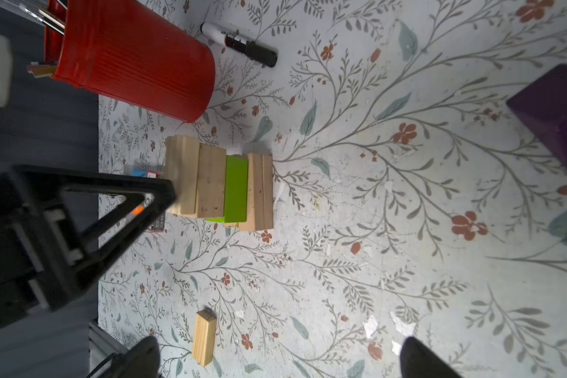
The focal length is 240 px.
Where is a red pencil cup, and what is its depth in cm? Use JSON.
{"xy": [125, 56], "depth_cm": 25.3}
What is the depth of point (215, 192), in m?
0.217
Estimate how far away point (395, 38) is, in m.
0.192
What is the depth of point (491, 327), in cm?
15.7
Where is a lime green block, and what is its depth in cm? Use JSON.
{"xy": [236, 164], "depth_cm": 23.8}
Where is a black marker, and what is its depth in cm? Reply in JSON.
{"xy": [255, 51], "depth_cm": 26.7}
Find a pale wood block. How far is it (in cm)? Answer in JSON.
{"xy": [204, 327], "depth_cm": 31.8}
